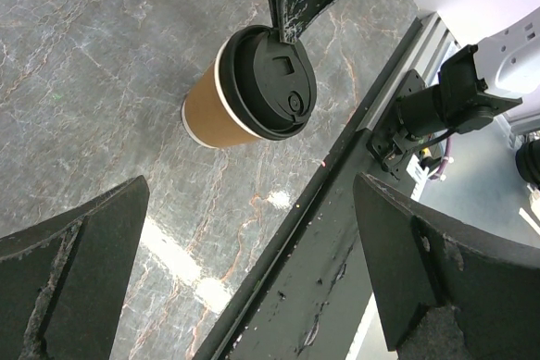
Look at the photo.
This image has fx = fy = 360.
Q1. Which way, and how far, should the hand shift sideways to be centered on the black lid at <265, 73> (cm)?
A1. right: 1.0 centimetres

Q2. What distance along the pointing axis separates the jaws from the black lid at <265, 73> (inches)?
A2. around 4.6 inches

